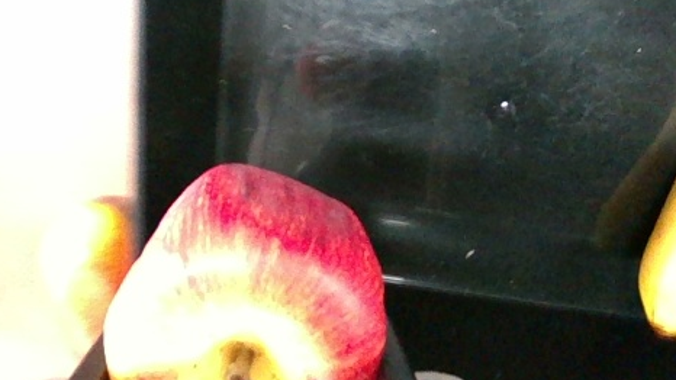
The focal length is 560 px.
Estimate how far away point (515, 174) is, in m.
0.297
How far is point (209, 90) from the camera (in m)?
0.284
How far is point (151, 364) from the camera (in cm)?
12.2
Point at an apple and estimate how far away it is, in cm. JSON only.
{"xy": [245, 331], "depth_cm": 12.3}
